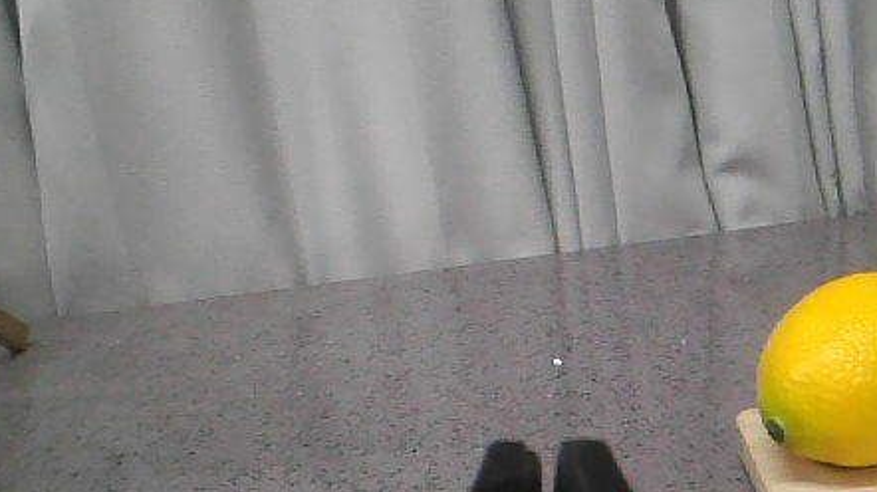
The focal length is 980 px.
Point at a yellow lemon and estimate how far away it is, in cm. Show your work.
Pixel: (862, 371)
Edge pixels: (863, 272), (863, 465)
Apparent size = 465 − 272 = 193 px
True size ≈ 7.2 cm
Depth = focal length × true size ÷ apparent size = 980 × 7.2 ÷ 193 = 36.6 cm
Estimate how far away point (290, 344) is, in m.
0.616
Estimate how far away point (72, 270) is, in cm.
71.2
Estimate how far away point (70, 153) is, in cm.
68.2
